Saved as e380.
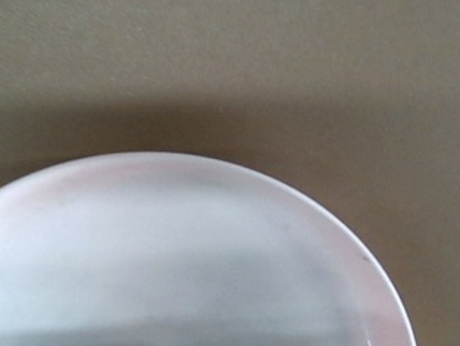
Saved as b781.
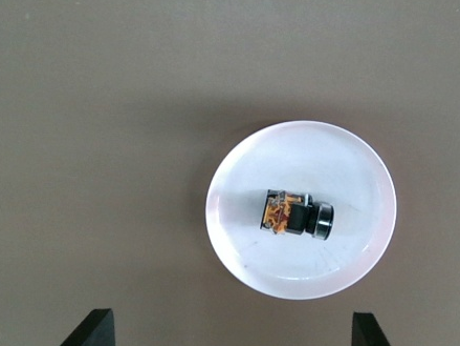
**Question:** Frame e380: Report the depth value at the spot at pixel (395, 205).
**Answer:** 19.9 centimeters.

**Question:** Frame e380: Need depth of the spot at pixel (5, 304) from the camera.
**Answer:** Roughly 18.8 centimeters.

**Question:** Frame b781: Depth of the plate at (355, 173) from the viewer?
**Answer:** Somewhere near 38.8 centimeters.

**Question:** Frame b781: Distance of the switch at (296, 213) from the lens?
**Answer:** The camera is 37.8 centimeters from the switch at (296, 213).

